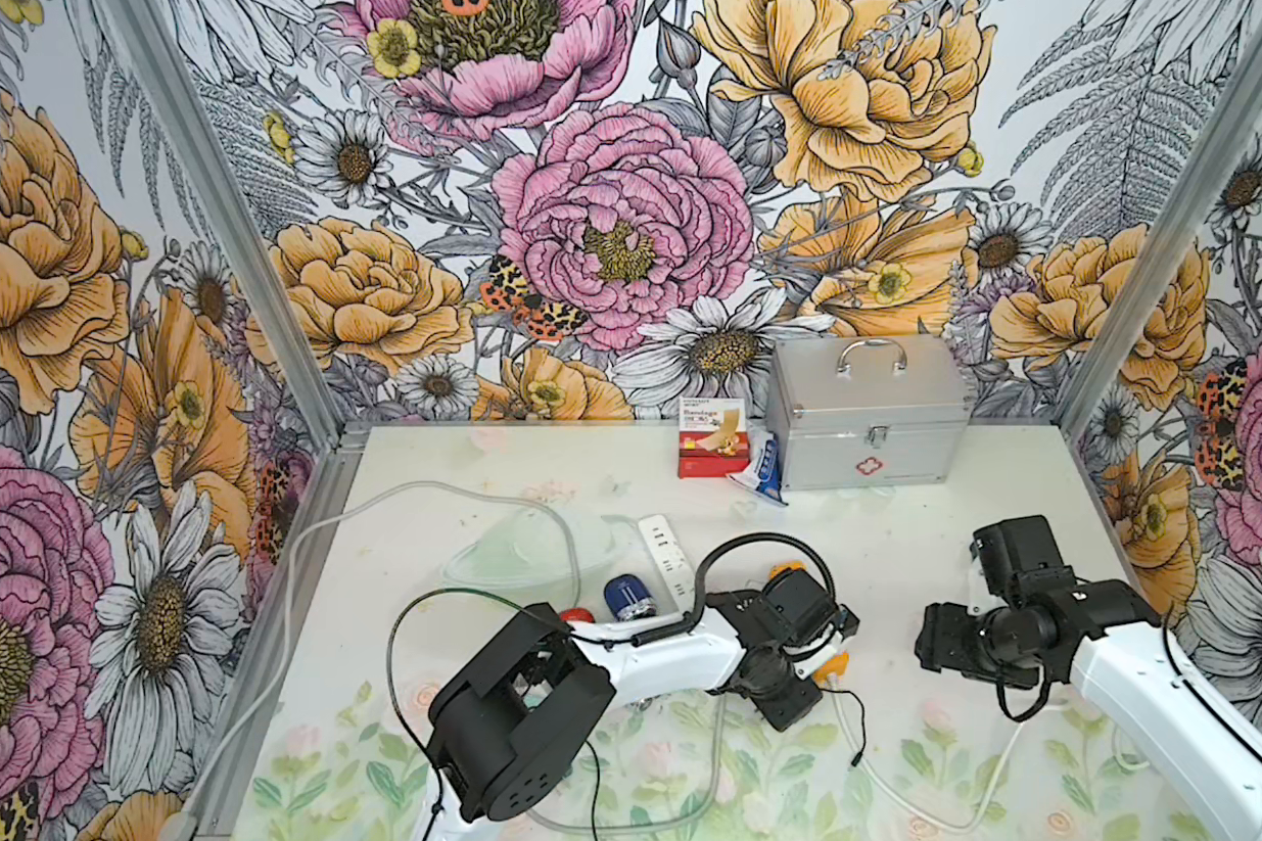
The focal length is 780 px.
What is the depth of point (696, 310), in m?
1.115
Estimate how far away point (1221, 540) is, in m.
0.942
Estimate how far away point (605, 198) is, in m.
0.981
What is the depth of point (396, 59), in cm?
85.8
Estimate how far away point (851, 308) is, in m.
1.114
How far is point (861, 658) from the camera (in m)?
0.971
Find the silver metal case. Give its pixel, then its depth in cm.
(882, 408), 104.9 cm
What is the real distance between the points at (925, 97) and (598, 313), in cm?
49.5
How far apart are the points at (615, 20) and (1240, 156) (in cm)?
73.4
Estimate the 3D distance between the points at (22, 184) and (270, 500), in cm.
51.1
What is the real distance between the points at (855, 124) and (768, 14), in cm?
16.1
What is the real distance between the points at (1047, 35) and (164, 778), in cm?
127.8
